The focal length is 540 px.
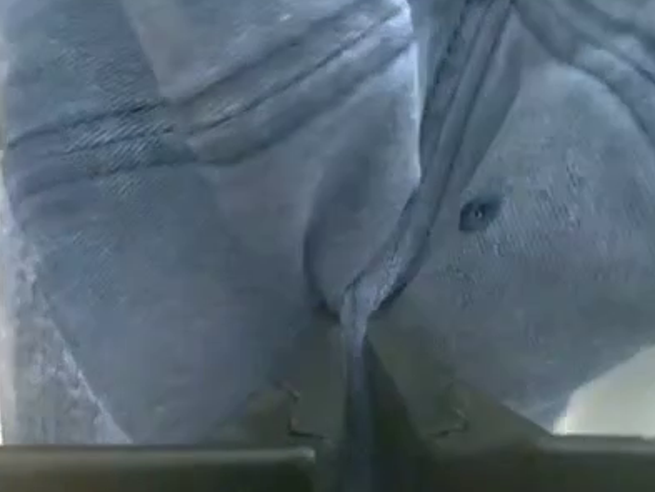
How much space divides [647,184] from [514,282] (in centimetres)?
3.3

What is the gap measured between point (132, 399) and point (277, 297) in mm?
35

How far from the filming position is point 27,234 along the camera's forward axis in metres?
0.10

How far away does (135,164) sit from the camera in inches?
4.02

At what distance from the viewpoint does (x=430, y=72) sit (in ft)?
0.38

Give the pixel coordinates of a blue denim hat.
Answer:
(252, 172)

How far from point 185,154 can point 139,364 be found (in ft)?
0.14

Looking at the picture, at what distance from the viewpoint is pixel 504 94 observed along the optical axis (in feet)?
0.38

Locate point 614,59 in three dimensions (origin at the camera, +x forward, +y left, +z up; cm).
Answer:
(11.4, -5.9, 3.8)

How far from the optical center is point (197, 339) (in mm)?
106

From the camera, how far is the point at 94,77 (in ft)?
0.33

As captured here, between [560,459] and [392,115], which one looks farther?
[392,115]

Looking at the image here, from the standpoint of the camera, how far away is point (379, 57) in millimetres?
104

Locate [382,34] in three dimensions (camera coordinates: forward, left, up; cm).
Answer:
(10.3, -1.0, 4.0)

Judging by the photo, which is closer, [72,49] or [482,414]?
[482,414]

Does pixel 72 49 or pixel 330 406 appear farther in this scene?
pixel 72 49

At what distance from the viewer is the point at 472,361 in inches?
4.28

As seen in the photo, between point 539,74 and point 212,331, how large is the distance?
0.282ft
